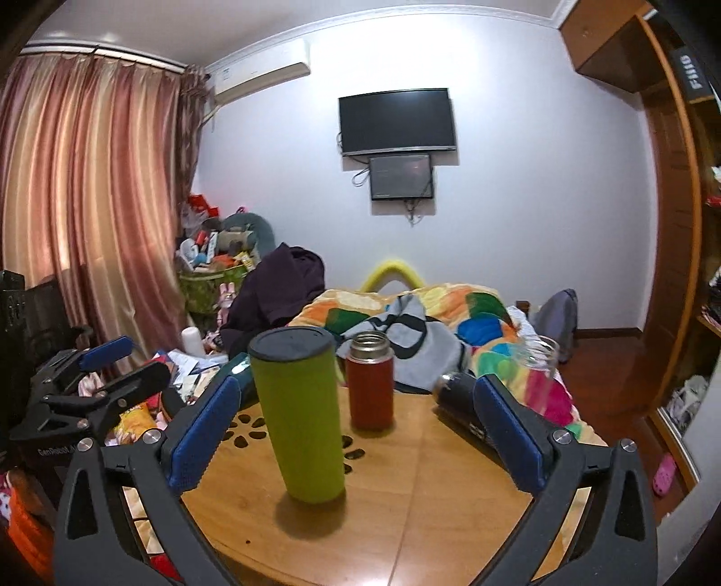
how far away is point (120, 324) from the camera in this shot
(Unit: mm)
Estimated at 1328 millimeters.
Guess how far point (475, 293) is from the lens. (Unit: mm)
Around 976 millimeters.
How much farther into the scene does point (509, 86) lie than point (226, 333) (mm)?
I'd say 163 millimeters.
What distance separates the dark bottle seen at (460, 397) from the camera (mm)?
Estimated at 325 millimeters.
